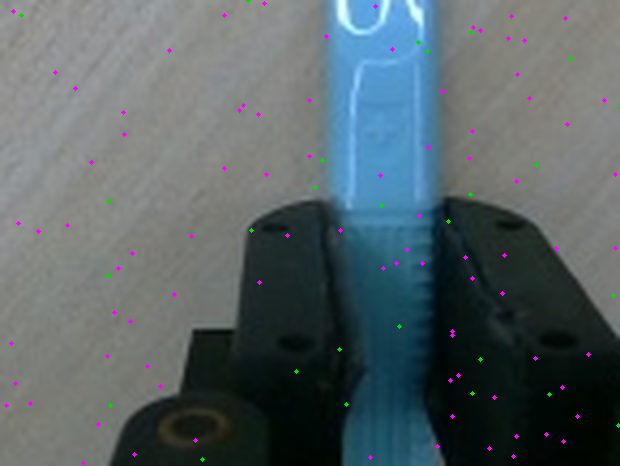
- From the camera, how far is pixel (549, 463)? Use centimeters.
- Around 7.4 centimetres.
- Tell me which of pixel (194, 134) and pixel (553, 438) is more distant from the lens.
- Pixel (194, 134).
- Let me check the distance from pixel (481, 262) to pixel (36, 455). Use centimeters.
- Around 6.3 centimetres.
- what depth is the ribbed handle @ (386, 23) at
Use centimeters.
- Around 9.8 centimetres.
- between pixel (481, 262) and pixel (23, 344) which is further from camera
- Pixel (23, 344).
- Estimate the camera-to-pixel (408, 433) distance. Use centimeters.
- Around 9.4 centimetres.
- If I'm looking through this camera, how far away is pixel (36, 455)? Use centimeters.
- Around 11.4 centimetres.
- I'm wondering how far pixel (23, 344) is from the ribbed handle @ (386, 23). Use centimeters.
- Around 5.7 centimetres.
